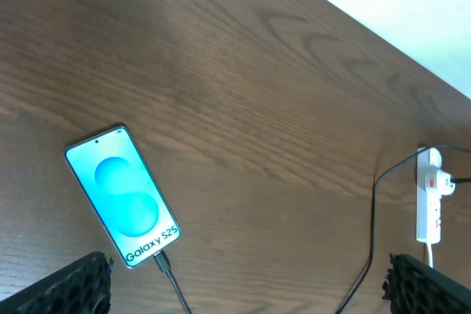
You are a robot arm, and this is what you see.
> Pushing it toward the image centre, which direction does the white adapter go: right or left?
left
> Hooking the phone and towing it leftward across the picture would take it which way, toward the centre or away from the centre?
away from the centre
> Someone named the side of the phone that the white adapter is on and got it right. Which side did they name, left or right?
right
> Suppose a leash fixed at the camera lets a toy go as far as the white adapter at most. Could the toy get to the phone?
yes
